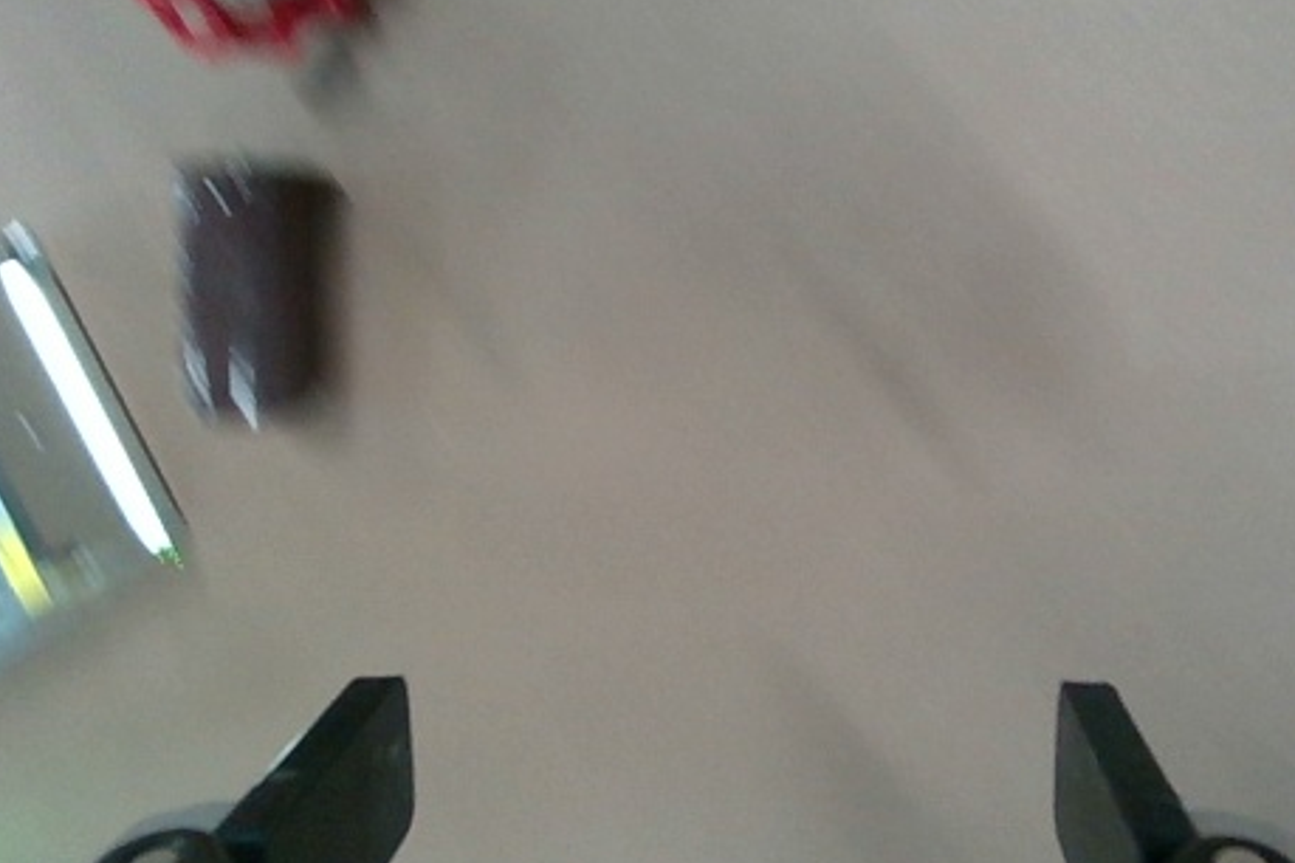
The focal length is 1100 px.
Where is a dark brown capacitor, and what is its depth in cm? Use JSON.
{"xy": [260, 297], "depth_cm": 26.3}
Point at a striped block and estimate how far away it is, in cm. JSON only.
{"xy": [4, 458], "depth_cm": 28.1}
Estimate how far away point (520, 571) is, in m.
0.270
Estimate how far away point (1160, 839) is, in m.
0.114
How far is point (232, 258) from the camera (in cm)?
26.0
